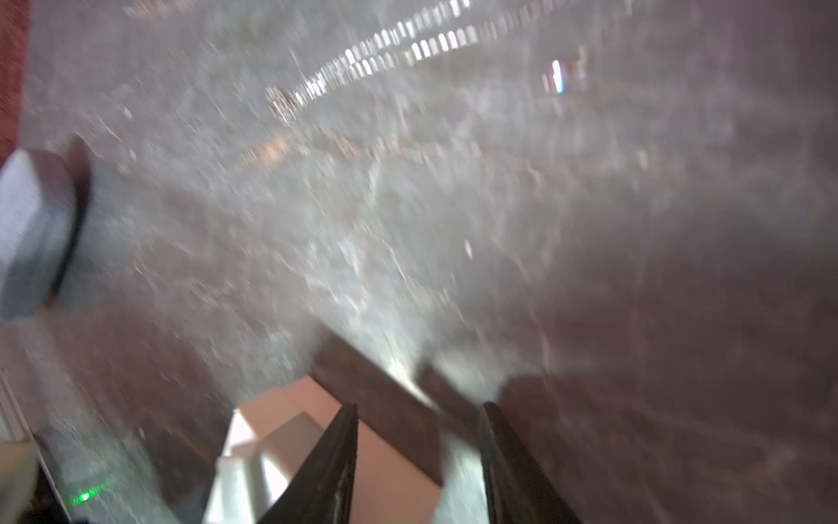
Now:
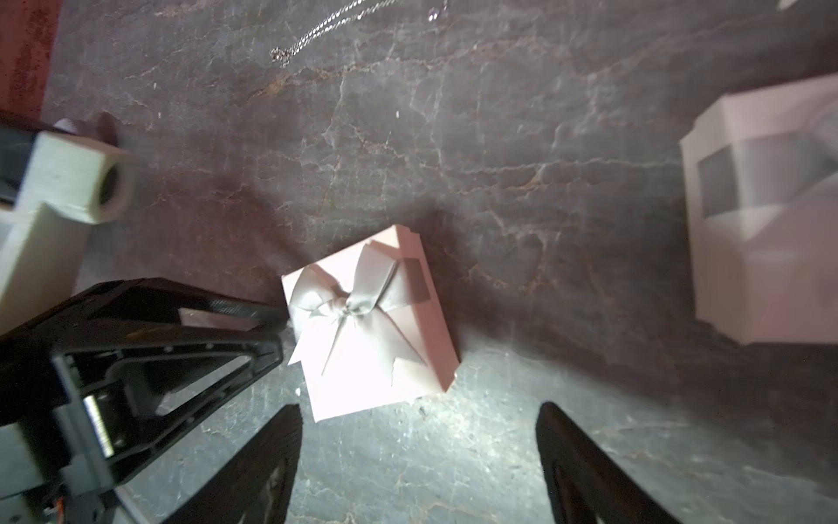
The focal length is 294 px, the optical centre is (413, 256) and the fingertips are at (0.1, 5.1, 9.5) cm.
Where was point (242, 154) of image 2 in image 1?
[228, 240]
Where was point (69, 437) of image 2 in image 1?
out of view
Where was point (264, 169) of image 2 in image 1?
[256, 272]
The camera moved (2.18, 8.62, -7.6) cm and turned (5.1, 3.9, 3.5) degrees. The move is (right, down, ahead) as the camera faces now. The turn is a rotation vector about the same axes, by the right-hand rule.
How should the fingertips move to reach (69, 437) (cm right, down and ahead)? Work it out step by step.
Same point in image 1: out of view, so can't triangulate
Estimated depth ≈ 11.4 cm
Right of the camera ≈ -13.4 cm
Down from the camera ≈ 6.6 cm
Offset = (right, down, depth) - fingertips = (-13.4, 6.6, 11.4) - (0.1, 5.1, 9.5) = (-13.5, 1.5, 1.9) cm
Would the fingertips close on that exact spot? no
